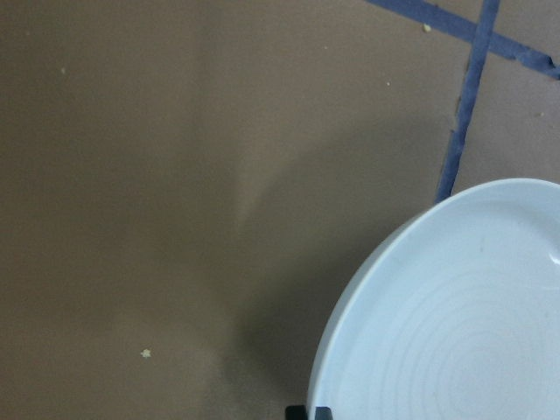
Query: How far is pixel (436, 392) from me, looking through this camera? Use a full sentence.
Result: The depth of pixel (436, 392) is 20.0 cm.
Query: Camera distance of pixel (100, 173)? Use a full sentence.
Result: Pixel (100, 173) is at a depth of 15.3 cm.
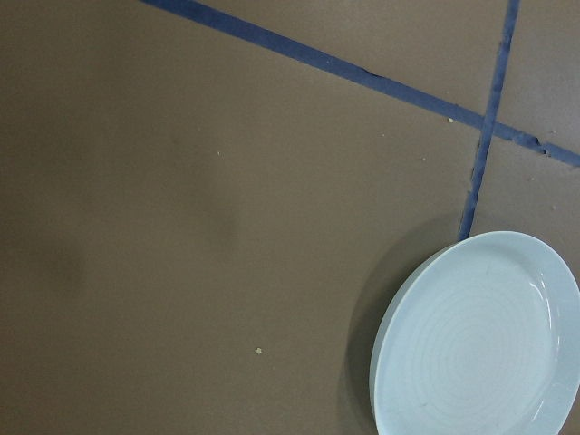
Query: How far is pixel (248, 227) from me, looking through this camera? Use a full sentence.
Result: The depth of pixel (248, 227) is 23.5 cm.
Query: Camera distance of pixel (266, 309)? Use a full sentence.
Result: Pixel (266, 309) is at a depth of 24.4 cm.
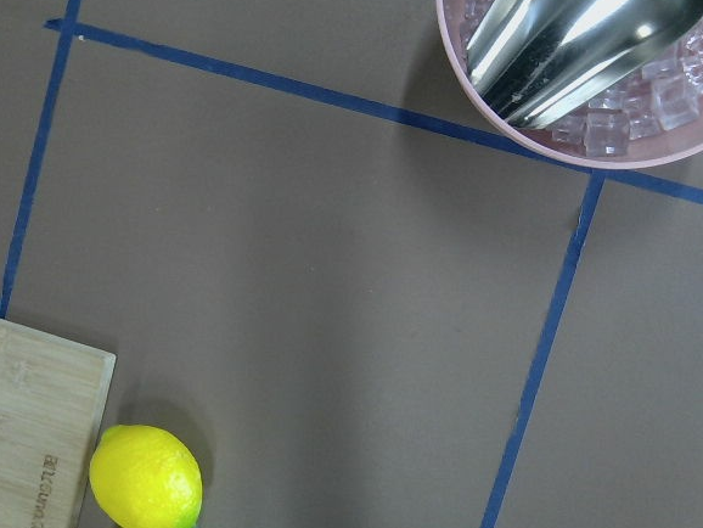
Query: How far is pixel (352, 31) from me, looking through this camera? Use a full sentence.
Result: The depth of pixel (352, 31) is 40.4 cm.
Query: Camera distance of pixel (607, 21)? Use a full sentence.
Result: Pixel (607, 21) is at a depth of 31.7 cm.
